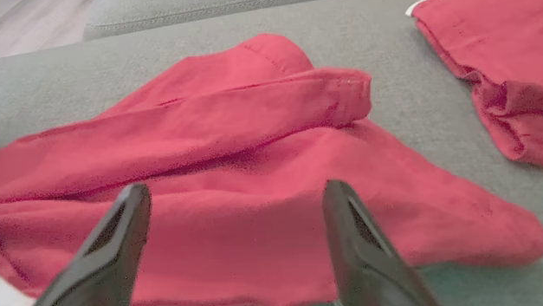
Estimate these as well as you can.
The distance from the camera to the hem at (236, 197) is 5.9 in.
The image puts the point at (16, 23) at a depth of 70.3 in.
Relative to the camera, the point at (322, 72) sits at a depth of 7.7 in.
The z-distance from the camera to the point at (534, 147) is 7.6 in.
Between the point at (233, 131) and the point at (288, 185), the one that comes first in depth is the point at (288, 185).
